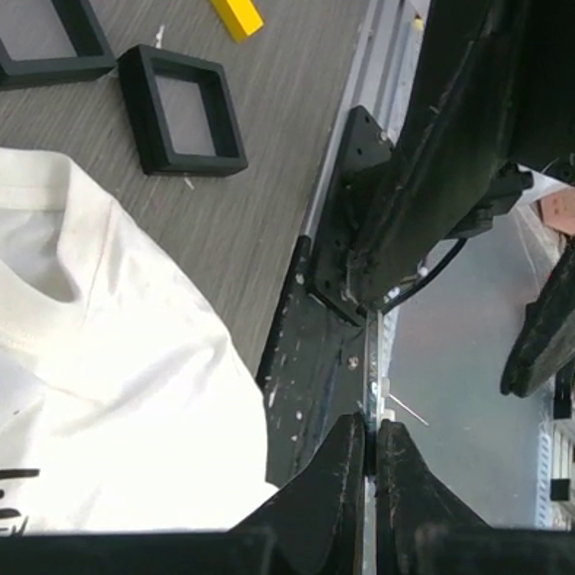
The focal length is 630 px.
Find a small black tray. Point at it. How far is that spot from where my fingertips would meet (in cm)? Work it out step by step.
Where the fingertips would meet: pixel (363, 424), depth ~ 14.9 cm
Small black tray: pixel (146, 63), depth ~ 35.6 cm
Ahead = object depth - fingertip depth = 35.6 - 14.9 = 20.7 cm
Right of the fingertips ~ -12.8 cm
Down from the fingertips ~ -17.9 cm
Total distance = sqrt(ahead**2 + right**2 + down**2) = sqrt(20.7**2 + (-12.8)**2 + (-17.9)**2) = 30.2 cm
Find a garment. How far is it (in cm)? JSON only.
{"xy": [26, 337], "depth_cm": 26.5}
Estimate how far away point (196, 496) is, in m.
0.353
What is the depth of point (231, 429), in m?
0.373
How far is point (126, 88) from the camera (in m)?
0.363
